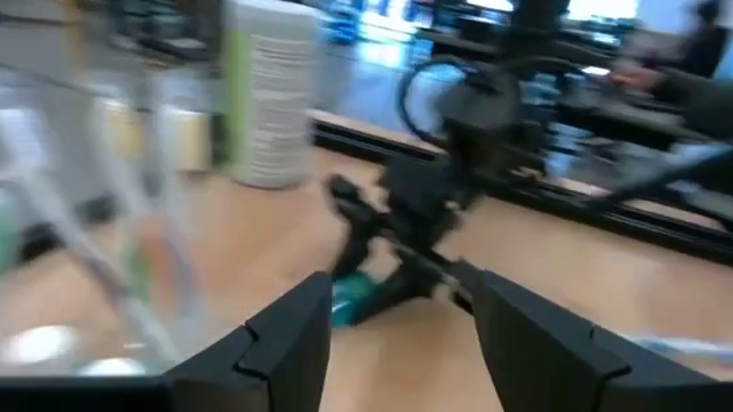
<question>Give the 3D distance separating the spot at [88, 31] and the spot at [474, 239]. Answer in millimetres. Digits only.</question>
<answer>5125</answer>
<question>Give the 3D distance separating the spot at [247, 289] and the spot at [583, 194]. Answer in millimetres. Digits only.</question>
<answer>516</answer>
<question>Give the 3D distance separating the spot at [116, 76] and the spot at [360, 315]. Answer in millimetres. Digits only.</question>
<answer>3761</answer>
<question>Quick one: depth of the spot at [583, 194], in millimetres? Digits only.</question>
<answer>648</answer>
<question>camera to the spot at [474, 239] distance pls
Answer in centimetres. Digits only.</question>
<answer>52.0</answer>
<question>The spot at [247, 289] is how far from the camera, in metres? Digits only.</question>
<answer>0.378</answer>
